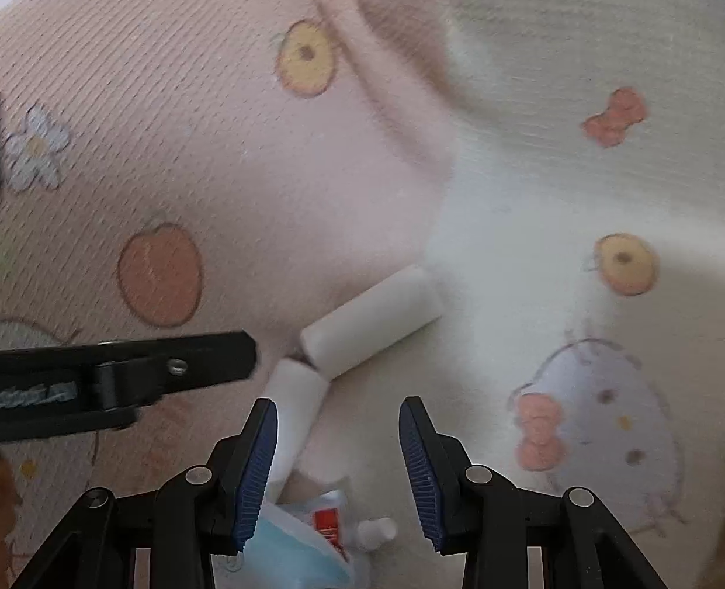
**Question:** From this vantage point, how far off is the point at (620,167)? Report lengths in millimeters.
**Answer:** ~200 mm

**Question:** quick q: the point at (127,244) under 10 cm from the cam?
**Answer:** no

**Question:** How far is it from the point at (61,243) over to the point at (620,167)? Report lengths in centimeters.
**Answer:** ~36.3 cm

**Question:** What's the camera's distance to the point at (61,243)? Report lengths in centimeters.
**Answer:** ~14.4 cm

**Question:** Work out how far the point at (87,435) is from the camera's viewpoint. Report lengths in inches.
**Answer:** ~6.1 in

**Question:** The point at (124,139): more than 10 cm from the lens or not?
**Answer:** yes

